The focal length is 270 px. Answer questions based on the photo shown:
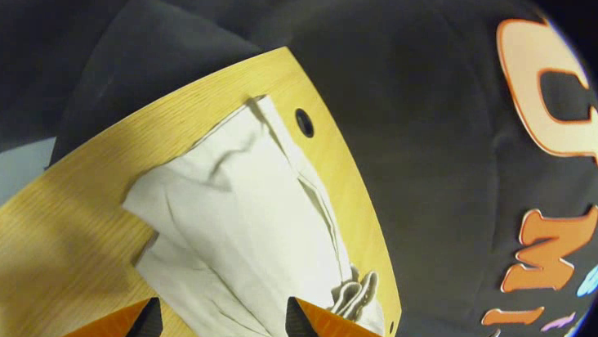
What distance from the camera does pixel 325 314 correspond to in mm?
120

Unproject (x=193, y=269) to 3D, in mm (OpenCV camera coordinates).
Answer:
(-85, 96, 189)

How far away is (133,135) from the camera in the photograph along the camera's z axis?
0.623ft

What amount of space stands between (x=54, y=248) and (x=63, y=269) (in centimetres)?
1.8

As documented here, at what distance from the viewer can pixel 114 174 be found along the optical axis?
0.165 metres

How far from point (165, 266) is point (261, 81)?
331 millimetres

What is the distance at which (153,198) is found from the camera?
0.180 meters

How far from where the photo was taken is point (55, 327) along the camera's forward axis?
0.082 metres

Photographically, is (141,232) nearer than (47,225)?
No

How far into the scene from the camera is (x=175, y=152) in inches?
8.71

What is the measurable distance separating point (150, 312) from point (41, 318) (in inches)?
3.63

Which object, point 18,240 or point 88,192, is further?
point 88,192

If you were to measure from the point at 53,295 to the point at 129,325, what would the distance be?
0.082m

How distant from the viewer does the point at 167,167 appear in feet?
0.659

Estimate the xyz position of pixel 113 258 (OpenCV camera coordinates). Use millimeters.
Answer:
(-131, 72, 142)

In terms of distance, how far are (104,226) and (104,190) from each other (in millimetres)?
32

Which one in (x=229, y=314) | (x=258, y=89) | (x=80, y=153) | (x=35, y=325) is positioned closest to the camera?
(x=35, y=325)

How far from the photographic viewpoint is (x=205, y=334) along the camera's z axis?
0.578 feet

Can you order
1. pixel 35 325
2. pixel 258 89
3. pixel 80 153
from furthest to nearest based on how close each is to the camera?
pixel 258 89 > pixel 80 153 > pixel 35 325

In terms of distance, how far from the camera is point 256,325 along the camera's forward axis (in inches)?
8.44

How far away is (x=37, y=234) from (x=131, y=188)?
86 millimetres

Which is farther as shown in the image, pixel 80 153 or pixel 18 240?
pixel 80 153

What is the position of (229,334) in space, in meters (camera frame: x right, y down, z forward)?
(-0.055, 0.176, 0.192)
